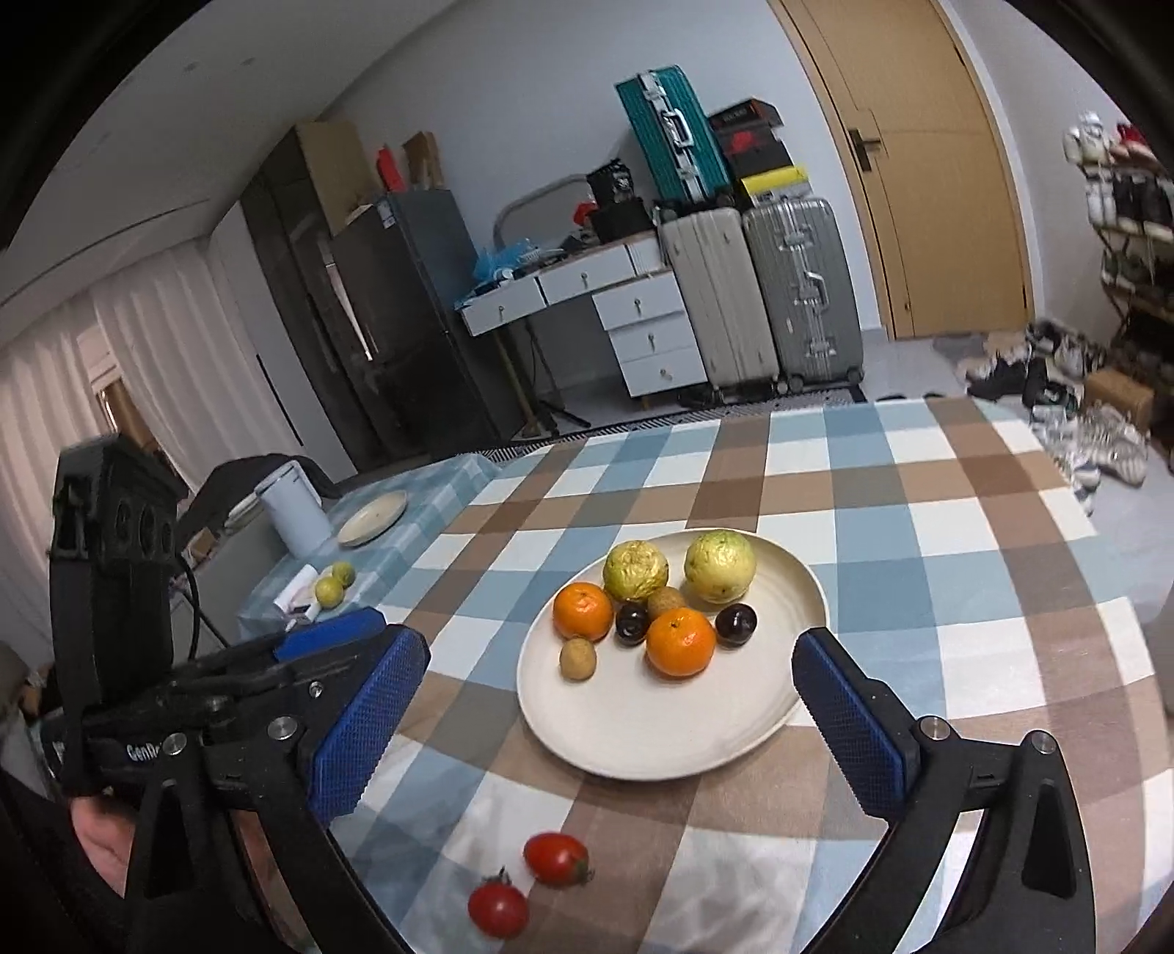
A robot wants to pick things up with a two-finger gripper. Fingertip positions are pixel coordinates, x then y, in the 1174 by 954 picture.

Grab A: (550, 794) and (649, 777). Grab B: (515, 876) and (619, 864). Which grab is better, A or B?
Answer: B

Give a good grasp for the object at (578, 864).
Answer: [[538, 900], [588, 824]]

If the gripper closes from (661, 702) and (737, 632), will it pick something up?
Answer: No

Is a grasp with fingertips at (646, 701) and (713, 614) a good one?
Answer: Yes

